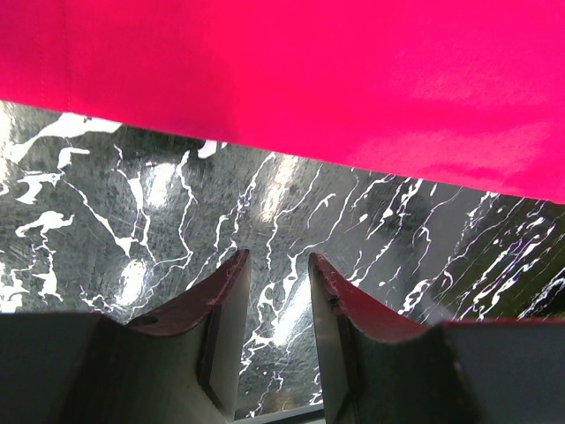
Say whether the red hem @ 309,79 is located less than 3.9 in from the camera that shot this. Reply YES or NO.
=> NO
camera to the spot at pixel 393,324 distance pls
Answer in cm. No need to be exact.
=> Looks like 7 cm.
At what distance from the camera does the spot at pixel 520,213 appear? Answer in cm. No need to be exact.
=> Close to 33 cm.
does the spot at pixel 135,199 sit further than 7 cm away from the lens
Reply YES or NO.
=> YES
